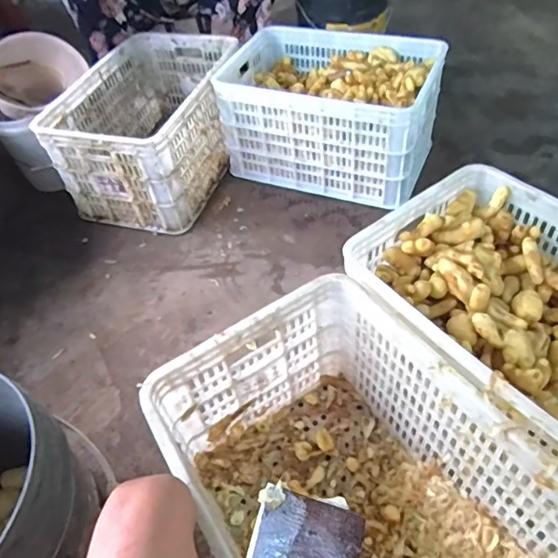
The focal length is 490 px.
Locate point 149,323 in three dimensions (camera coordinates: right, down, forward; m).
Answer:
(-0.289, 0.099, 1.104)

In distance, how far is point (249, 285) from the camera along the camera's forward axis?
1153 mm

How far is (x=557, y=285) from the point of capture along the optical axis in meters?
0.83

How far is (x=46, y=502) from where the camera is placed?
1.768 feet

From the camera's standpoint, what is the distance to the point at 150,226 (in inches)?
51.47

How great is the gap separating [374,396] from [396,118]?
623 mm

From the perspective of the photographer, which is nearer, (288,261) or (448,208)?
(448,208)

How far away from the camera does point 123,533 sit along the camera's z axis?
464 mm

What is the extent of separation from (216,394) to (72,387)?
410 millimetres

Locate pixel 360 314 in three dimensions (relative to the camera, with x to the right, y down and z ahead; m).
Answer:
(0.127, 0.056, 0.771)

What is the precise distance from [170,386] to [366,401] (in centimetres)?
39.3

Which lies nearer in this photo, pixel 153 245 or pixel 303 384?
pixel 303 384

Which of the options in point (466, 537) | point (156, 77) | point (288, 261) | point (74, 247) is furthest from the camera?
point (156, 77)

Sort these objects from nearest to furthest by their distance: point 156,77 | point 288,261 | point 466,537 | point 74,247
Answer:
point 466,537, point 288,261, point 74,247, point 156,77

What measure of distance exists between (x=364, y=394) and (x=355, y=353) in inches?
3.66

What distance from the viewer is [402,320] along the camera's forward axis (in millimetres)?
730

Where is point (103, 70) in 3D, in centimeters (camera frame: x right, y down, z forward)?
(-49.9, -59.3, 140.4)

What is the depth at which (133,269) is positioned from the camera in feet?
4.07

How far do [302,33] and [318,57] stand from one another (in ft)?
0.27

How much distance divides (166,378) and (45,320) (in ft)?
2.06

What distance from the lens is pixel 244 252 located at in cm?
124.8

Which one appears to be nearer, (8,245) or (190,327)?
(190,327)

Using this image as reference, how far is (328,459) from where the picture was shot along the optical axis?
33.62 inches
